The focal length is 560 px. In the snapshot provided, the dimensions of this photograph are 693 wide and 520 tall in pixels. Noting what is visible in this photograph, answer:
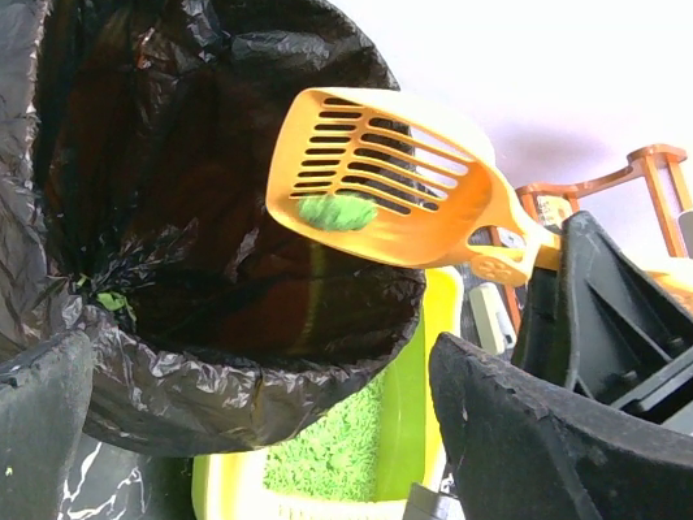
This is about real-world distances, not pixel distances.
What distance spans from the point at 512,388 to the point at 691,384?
0.658 ft

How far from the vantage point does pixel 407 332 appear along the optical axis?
338 mm

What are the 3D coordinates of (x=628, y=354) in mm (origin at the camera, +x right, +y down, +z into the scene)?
(128, 44, 276)

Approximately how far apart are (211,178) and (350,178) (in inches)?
8.92

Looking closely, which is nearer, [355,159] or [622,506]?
[622,506]

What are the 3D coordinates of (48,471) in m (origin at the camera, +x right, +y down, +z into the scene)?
(-0.064, 0.046, 0.112)

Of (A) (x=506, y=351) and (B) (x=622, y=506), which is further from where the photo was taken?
(A) (x=506, y=351)

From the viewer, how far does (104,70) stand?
368mm

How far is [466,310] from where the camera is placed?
2.935 feet

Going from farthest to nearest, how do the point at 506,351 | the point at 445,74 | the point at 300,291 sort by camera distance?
the point at 506,351 → the point at 445,74 → the point at 300,291

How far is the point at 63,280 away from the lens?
0.204 metres

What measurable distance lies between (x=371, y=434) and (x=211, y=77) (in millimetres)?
455

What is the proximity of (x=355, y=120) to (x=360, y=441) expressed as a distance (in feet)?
1.578

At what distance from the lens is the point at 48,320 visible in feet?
0.662

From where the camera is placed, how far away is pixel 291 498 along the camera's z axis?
51.0 cm

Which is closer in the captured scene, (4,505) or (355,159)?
(4,505)

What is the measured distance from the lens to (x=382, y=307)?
14.24 inches

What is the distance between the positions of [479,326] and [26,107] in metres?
0.760

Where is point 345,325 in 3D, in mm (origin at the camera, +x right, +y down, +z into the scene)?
(-2, 43, 373)

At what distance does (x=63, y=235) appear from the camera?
43.6 cm

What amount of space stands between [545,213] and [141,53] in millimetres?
607

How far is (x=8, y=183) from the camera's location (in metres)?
0.204

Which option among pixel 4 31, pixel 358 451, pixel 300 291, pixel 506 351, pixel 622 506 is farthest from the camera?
pixel 506 351
